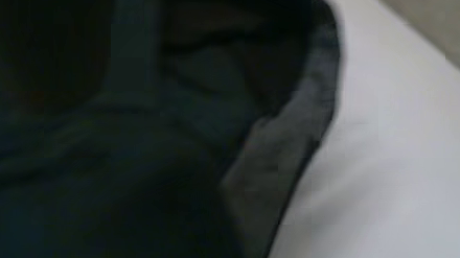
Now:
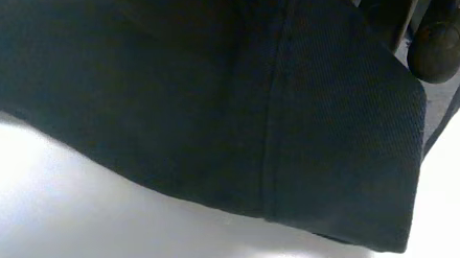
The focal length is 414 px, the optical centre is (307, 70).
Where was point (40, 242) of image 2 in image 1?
out of view
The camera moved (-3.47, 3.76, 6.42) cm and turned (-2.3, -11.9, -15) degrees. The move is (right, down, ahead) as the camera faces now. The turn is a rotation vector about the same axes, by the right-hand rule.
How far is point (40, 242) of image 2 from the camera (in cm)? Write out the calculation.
Match in image 1: out of view, so can't triangulate
Estimated depth ≈ 9.9 cm
